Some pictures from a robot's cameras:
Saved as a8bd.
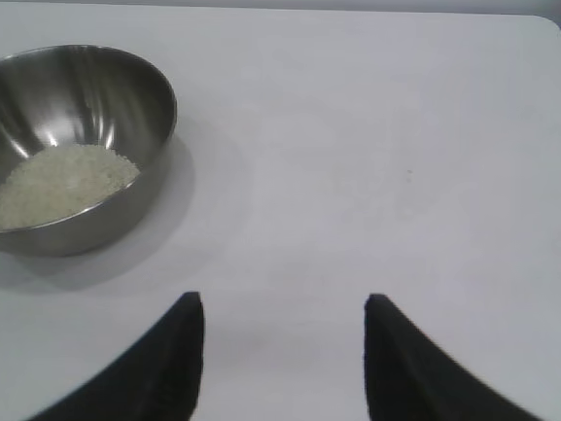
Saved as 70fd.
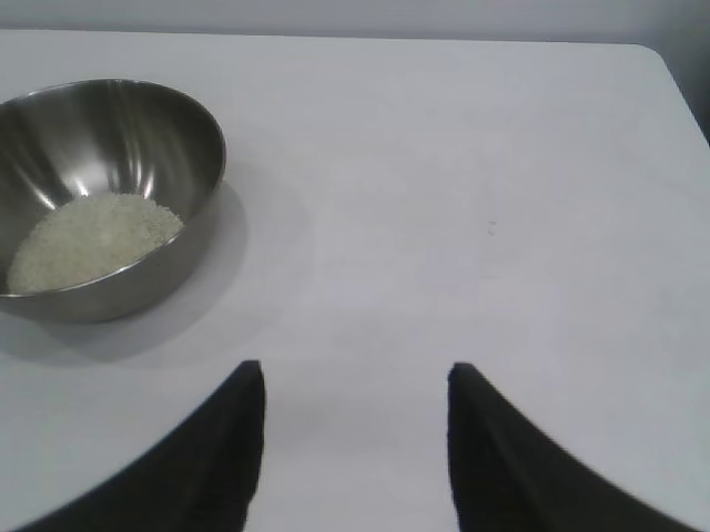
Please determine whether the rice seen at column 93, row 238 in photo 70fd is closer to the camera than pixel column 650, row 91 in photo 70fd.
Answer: Yes.
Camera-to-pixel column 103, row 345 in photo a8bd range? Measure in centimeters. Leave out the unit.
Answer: 34.8
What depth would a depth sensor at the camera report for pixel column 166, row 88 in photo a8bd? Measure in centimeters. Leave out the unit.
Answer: 40.1
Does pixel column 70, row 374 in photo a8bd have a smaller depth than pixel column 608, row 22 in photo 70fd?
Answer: Yes.
